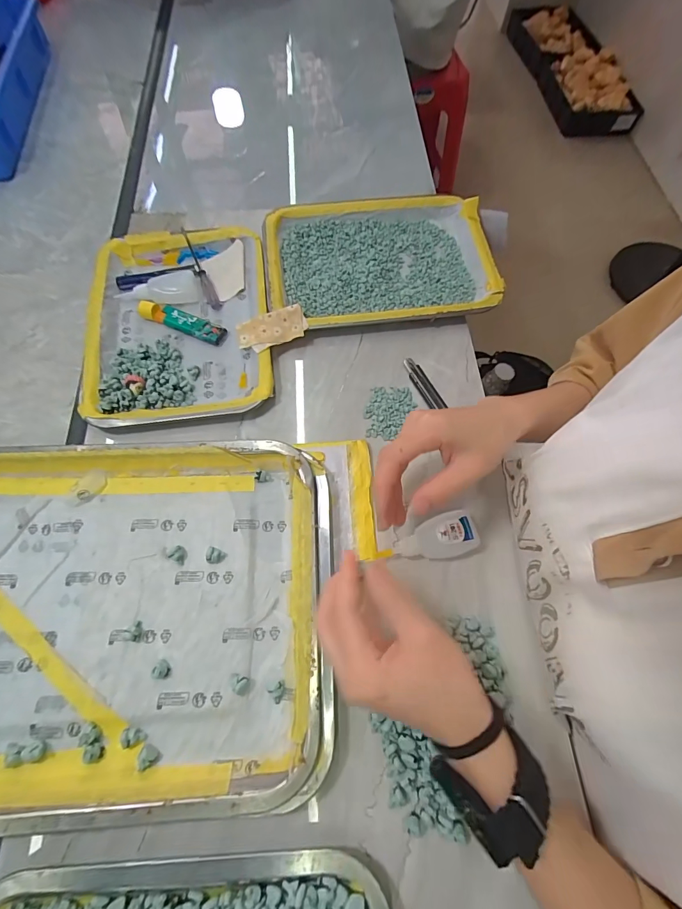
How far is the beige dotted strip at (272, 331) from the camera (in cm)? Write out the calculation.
Edge pixels: (238, 341), (305, 317)
Real size ≈ 7.5 cm
Size in the image = √((305 − 238)² + (341 − 317)²) = 71 px
Focal length ≈ 390 px
Depth = focal length × real size / size in the image = 390 × 7.5 / 71 = 41.2 cm
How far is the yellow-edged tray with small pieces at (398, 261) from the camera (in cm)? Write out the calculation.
Edge pixels: (266, 273), (493, 257)
Real size ≈ 26.9 cm
Size in the image = √((493 − 266)² + (273 − 257)²) = 228 px
Depth = focal length × real size / size in the image = 390 × 26.9 / 228 = 46.0 cm
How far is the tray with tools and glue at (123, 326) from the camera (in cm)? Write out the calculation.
Edge pixels: (168, 231), (168, 422)
Real size ≈ 21.6 cm
Size in the image = 422 − 231 = 191 px
Depth = focal length × real size / size in the image = 390 × 21.6 / 191 = 44.1 cm
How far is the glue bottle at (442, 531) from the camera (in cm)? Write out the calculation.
Edge pixels: (394, 553), (475, 526)
Real size ≈ 7.4 cm
Size in the image = √((475 − 394)² + (553 − 526)²) = 85 px
Depth = focal length × real size / size in the image = 390 × 7.4 / 85 = 34.0 cm
